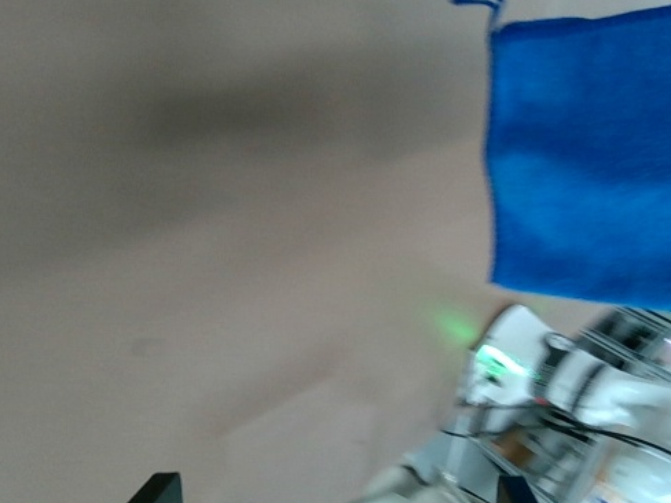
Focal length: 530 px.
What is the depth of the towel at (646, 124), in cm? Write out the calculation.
True span ≈ 18.0 cm
Edges: (646, 10), (646, 307)
Apparent span = 307 - 10 = 297 px
Depth = focal length * true span / apparent span = 530 * 18.0 / 297 = 32.1 cm
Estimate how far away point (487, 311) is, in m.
0.963
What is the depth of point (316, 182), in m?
0.542
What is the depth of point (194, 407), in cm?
57.5
